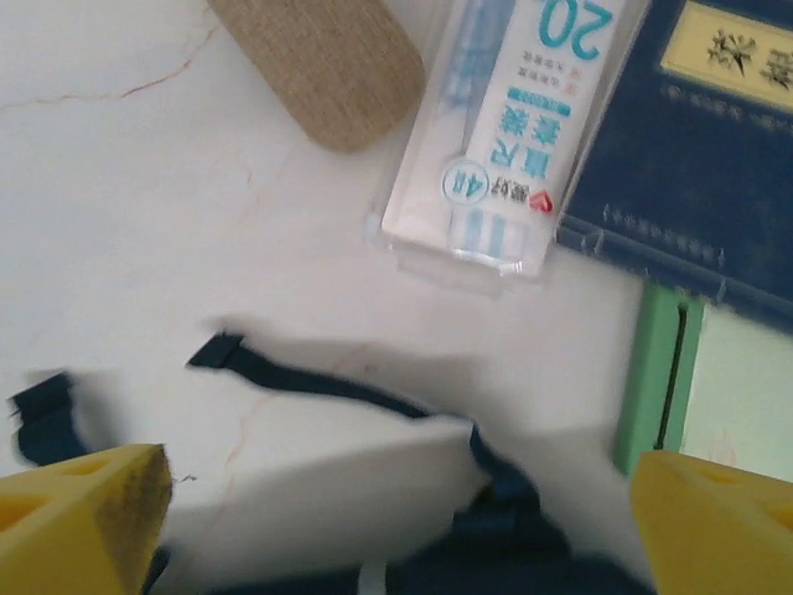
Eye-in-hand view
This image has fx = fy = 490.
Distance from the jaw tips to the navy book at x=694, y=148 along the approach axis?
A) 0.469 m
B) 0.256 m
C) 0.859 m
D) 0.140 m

D)

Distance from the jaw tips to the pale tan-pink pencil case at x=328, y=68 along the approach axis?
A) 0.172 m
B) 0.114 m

A)

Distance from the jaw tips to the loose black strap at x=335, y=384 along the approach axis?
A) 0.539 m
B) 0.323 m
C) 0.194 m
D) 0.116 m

D)

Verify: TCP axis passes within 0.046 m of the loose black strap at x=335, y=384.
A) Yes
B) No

B)

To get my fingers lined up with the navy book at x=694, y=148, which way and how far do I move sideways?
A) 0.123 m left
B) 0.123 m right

B)

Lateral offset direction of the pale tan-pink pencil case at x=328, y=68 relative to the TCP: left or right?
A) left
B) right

A)

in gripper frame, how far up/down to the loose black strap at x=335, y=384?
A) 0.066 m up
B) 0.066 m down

B)

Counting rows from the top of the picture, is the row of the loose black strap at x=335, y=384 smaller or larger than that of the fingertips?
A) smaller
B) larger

A)

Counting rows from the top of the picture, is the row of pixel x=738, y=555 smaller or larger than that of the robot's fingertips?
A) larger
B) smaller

A)

